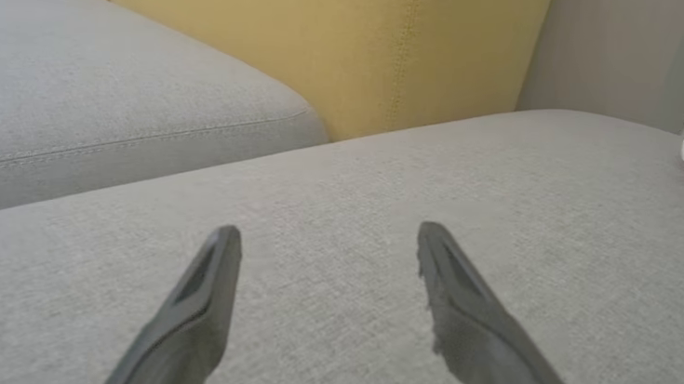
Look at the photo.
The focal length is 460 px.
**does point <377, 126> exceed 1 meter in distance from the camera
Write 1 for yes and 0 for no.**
0

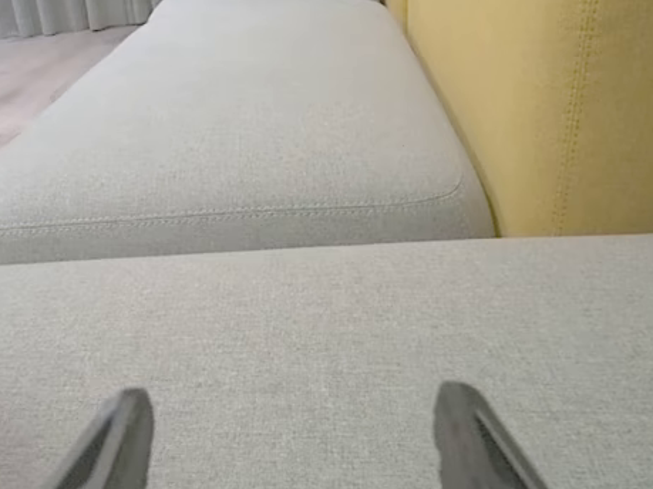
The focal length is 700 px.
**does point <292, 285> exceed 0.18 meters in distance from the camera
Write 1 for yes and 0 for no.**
1

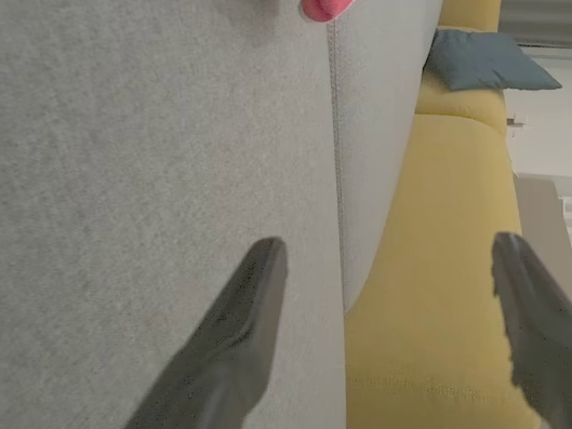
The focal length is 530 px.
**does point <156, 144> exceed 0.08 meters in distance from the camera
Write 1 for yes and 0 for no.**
1

